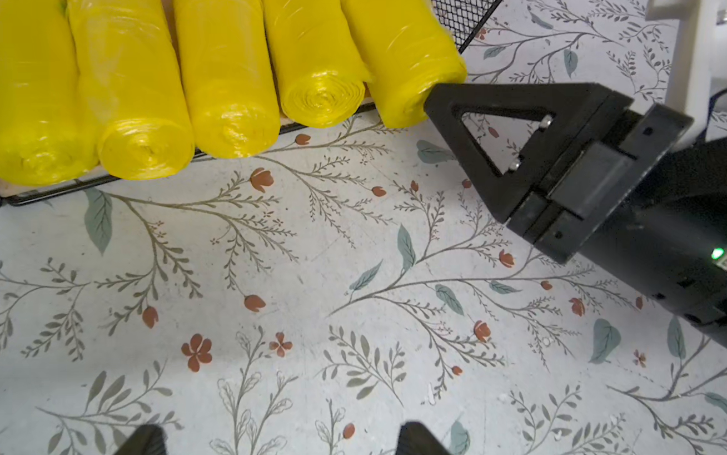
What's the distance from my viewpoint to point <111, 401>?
Roughly 160 mm.

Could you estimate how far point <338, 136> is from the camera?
Roughly 258 mm.

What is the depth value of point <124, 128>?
Roughly 148 mm.

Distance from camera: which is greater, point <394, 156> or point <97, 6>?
Point <394, 156>.

